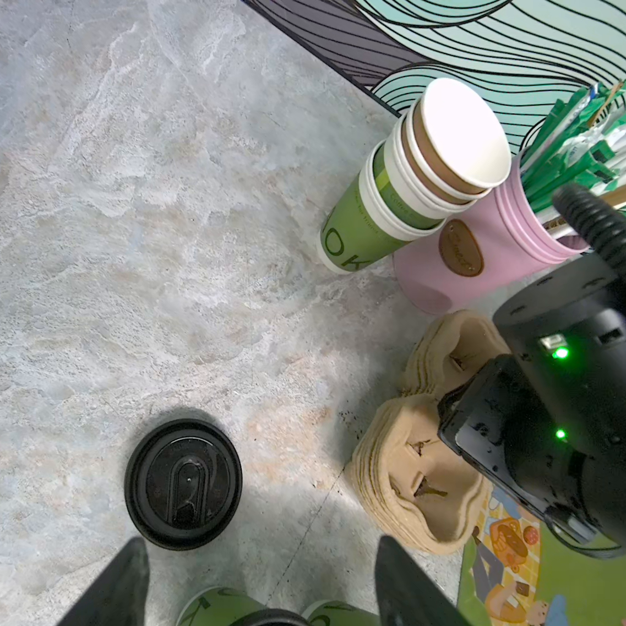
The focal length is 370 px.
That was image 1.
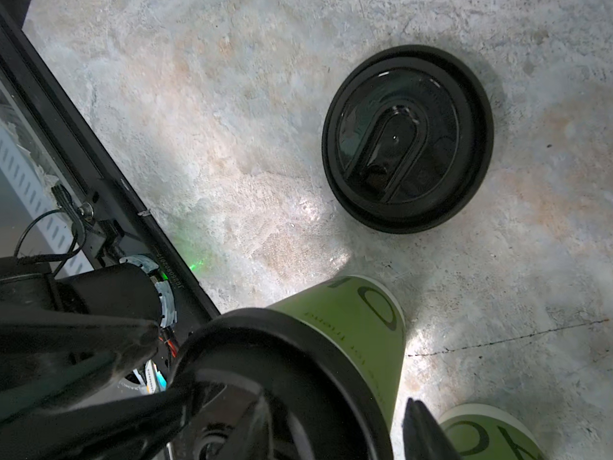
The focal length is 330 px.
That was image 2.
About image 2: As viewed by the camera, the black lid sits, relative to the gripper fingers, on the right.
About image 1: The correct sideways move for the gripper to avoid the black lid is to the right.
